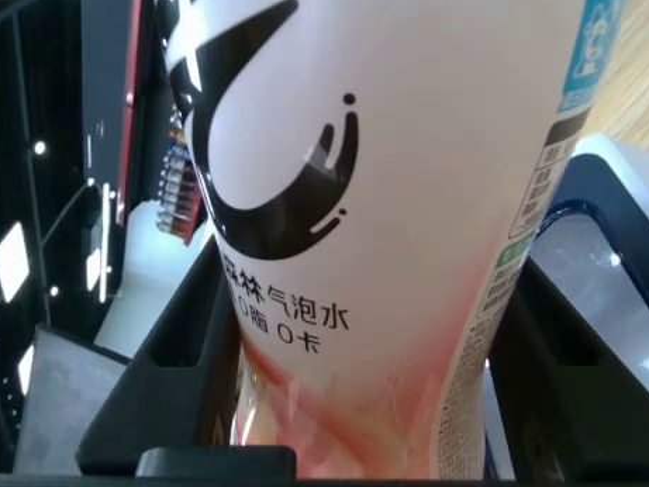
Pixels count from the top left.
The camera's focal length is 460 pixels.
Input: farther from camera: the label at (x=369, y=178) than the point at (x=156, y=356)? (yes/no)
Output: No
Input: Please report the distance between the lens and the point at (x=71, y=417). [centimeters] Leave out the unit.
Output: 72.5
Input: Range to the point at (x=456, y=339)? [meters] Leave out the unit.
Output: 0.075
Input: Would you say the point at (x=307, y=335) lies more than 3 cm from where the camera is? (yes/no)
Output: Yes
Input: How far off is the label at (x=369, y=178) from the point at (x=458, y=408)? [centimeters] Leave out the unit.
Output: 5.5
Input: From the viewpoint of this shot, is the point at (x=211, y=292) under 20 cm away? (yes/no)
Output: Yes
